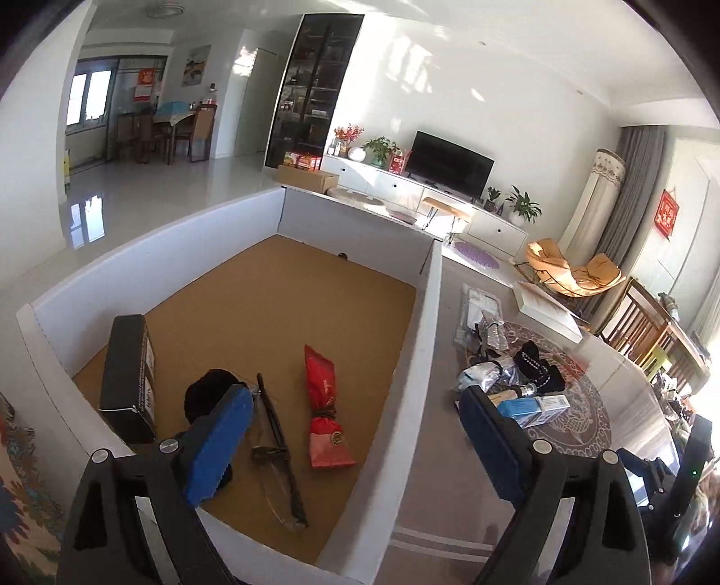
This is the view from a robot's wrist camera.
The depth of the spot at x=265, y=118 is 140.3 inches.
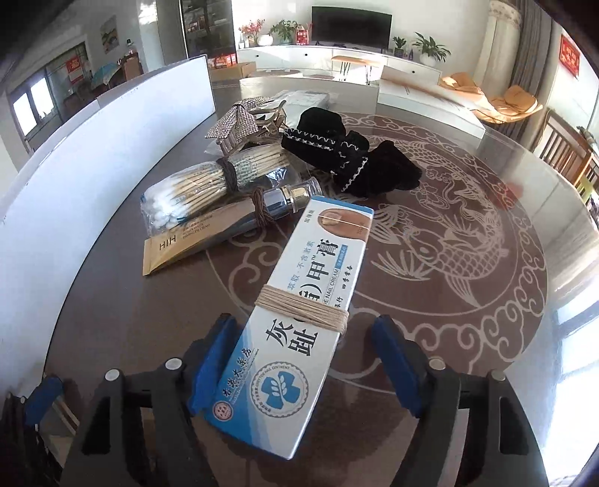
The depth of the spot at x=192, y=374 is 2.7 inches.
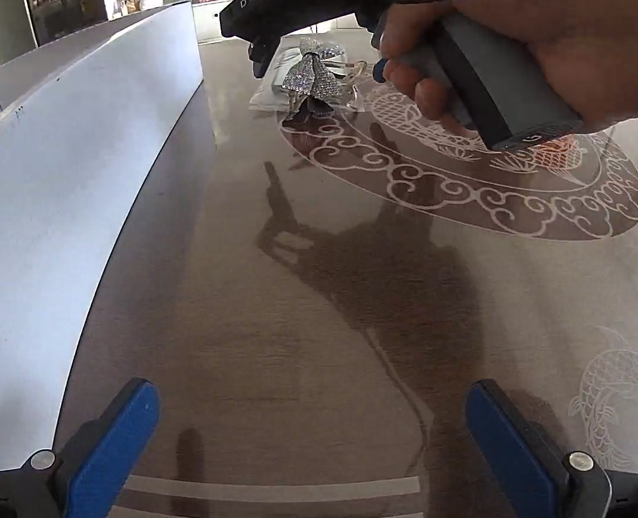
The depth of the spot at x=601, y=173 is 9.7 inches.
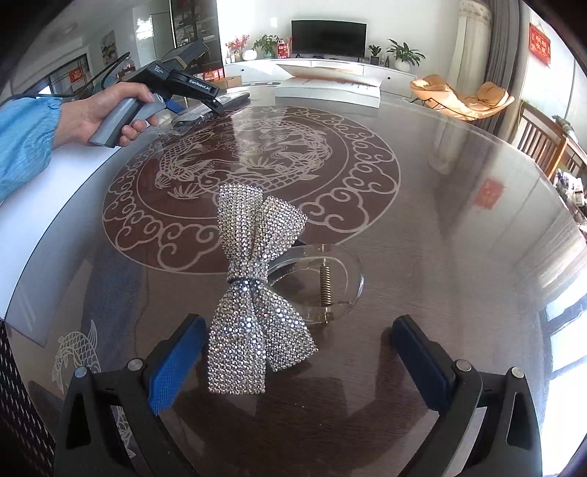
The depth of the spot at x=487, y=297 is 4.7 inches.
